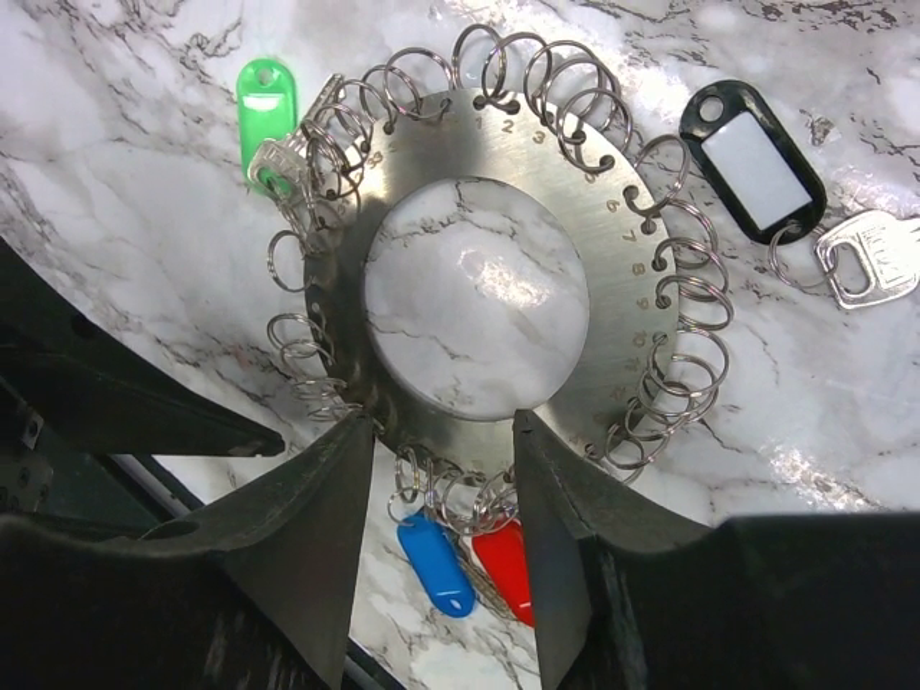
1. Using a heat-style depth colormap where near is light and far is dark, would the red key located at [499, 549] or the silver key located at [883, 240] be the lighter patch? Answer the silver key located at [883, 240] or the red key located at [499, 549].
the silver key
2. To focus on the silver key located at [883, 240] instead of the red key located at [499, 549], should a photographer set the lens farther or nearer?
nearer
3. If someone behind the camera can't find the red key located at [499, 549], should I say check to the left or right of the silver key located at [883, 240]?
left
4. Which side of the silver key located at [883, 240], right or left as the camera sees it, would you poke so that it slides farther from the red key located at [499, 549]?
left
